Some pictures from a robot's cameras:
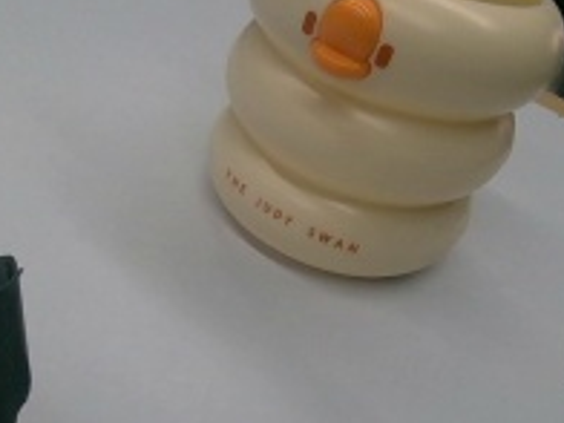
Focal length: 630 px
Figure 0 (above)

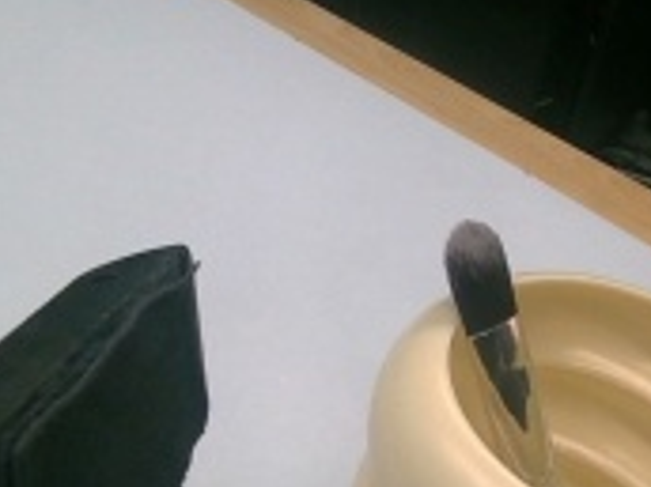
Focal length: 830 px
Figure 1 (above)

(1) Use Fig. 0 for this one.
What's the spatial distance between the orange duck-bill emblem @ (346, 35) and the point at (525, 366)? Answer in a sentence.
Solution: That's roughly 126 millimeters.
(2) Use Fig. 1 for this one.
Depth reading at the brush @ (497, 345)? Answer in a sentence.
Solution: It's roughly 181 millimeters from the lens.
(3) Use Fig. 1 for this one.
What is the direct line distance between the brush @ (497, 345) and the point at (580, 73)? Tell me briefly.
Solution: Around 1599 millimeters, point to point.
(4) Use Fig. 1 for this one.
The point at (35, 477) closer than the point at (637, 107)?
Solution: yes
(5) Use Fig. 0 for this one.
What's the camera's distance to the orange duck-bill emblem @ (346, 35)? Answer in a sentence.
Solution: The orange duck-bill emblem @ (346, 35) sits about 167 millimeters away.
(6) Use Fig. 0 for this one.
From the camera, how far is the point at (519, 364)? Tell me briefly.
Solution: About 213 millimeters.
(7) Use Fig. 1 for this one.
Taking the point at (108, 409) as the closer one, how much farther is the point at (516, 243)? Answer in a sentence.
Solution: The point at (516, 243) is 321 millimeters farther back.
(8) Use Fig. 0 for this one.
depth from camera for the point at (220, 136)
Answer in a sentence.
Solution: It's 224 millimeters away.
